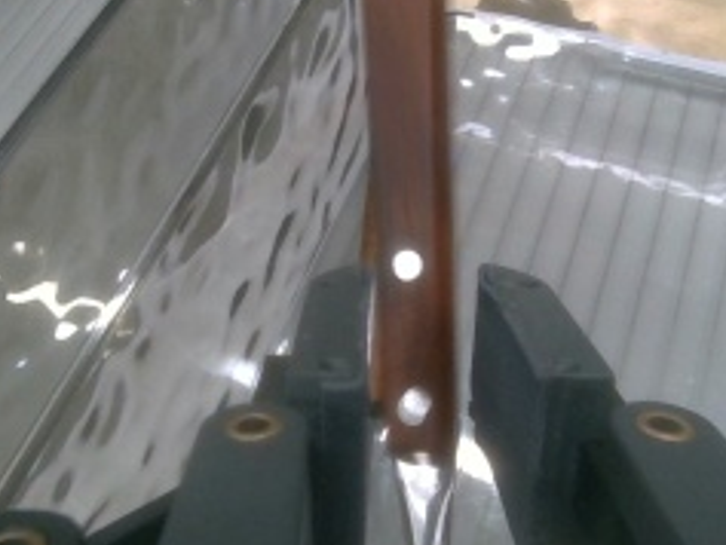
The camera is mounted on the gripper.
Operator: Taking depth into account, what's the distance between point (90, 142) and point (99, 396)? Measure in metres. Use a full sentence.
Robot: The actual distance between point (90, 142) and point (99, 396) is close to 0.06 metres.
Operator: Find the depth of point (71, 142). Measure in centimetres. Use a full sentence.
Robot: From where the picture was taken, point (71, 142) is about 14 centimetres away.
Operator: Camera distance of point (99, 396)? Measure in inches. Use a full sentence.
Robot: The depth of point (99, 396) is 4 inches.
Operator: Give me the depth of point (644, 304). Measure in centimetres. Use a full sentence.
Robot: The depth of point (644, 304) is 18 centimetres.
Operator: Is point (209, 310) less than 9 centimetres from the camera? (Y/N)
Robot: N
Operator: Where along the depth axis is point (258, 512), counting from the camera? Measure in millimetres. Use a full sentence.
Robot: Measured from the camera, point (258, 512) is 57 millimetres away.
